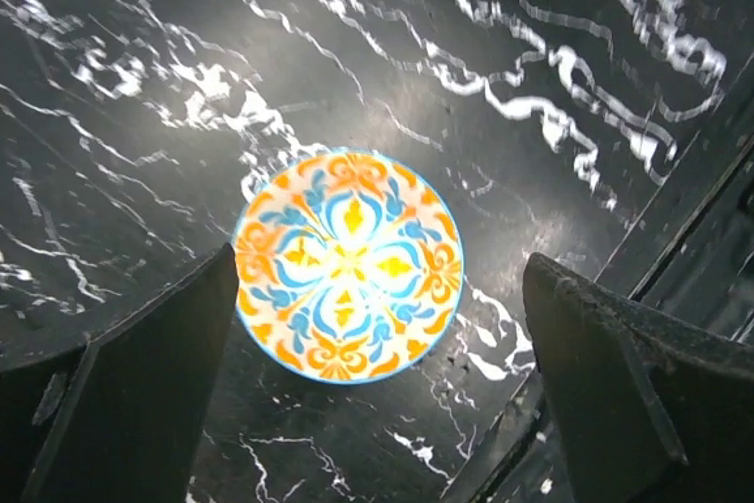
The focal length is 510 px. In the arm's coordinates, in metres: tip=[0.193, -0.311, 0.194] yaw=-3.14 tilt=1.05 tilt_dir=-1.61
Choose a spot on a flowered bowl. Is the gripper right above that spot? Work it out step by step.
Flowered bowl: at (347, 244)
Where the gripper would land: (362, 277)
Gap right in the picture ~ -0.009 m
Gap up in the picture ~ 0.019 m
Picture right, in the arm's axes = (cos(yaw), sin(yaw)) = (cos(-3.14), sin(-3.14)) = (-1.000, -0.002)
Picture up, in the arm's axes = (-sin(yaw), cos(yaw)) = (0.002, -1.000)
Move = gap right * picture right + gap up * picture up = -0.009 * (-1.000, -0.002) + 0.019 * (0.002, -1.000) = (0.009, -0.019) m
Target = tip + move = (0.193, -0.311) + (0.009, -0.019) = (0.202, -0.330) m
Length of the move = sqrt(0.009**2 + (-0.019)**2) = 0.021 m
Lined up (within 0.02 m)? 0.021 >= 0.02, so no
